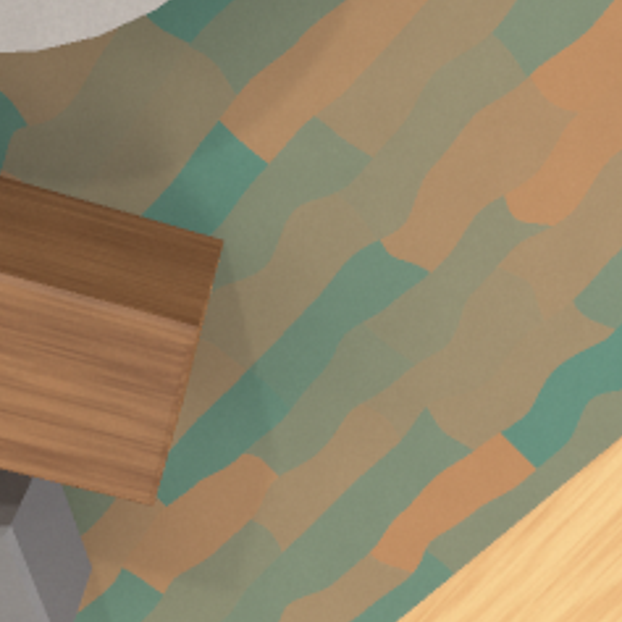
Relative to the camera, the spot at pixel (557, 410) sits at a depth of 223 millimetres.
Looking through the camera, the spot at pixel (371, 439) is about 227 millimetres away.
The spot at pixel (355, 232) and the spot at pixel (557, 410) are 55 millimetres apart.
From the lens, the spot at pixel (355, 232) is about 210 millimetres away.
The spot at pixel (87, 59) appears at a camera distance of 200 millimetres.
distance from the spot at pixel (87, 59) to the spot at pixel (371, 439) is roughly 89 millimetres
